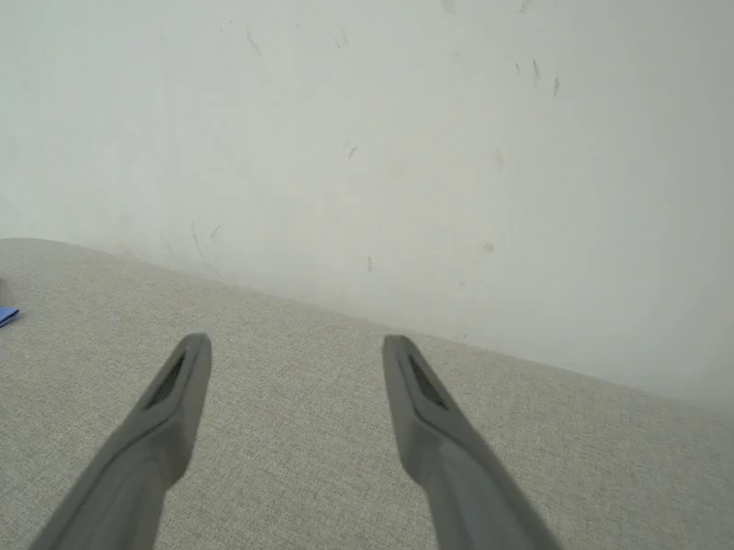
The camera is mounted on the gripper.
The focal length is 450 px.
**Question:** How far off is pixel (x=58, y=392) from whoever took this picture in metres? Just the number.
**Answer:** 0.274

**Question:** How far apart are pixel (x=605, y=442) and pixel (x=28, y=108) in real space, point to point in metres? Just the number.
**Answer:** 0.827

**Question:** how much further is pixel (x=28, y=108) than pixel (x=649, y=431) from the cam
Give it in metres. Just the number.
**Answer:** 0.309

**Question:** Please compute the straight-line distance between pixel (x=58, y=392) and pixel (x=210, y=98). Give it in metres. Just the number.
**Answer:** 0.370

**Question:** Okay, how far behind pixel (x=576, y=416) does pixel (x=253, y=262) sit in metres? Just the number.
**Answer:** 0.277

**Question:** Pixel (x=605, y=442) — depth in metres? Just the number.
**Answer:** 0.301

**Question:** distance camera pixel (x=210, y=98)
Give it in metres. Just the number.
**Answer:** 0.509

